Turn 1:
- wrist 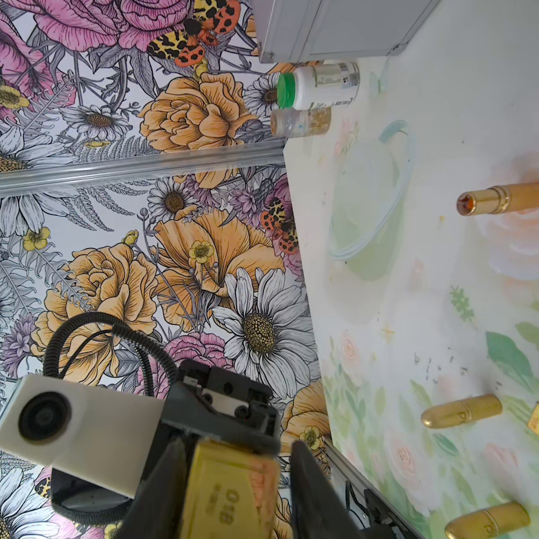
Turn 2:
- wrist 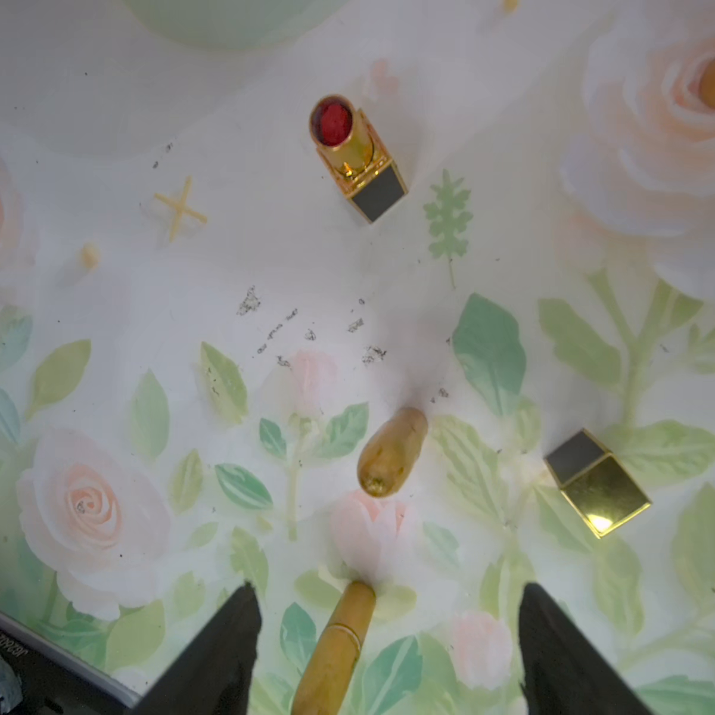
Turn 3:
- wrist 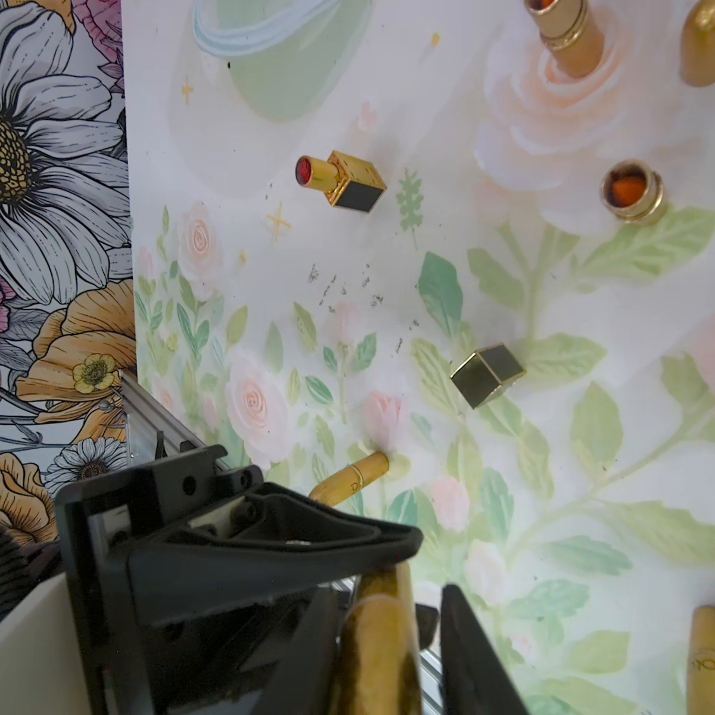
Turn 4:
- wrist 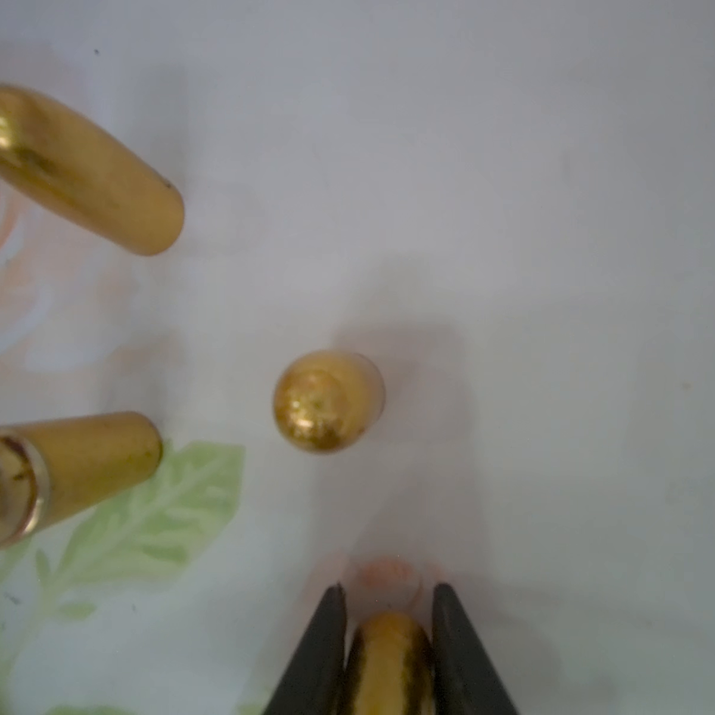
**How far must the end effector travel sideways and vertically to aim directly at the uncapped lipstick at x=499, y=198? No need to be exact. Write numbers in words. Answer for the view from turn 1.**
seven inches right and two inches up

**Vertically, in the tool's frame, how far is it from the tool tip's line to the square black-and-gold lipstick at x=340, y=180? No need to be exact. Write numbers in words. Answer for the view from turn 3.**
three inches up

